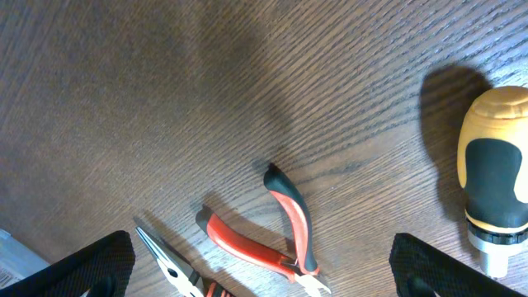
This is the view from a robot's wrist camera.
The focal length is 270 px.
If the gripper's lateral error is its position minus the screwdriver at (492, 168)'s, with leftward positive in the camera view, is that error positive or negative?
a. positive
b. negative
a
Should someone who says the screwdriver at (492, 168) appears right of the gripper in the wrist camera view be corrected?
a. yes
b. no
b
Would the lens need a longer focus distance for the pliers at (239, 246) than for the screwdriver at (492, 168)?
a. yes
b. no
a
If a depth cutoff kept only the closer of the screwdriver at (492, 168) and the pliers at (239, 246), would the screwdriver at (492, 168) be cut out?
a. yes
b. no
b
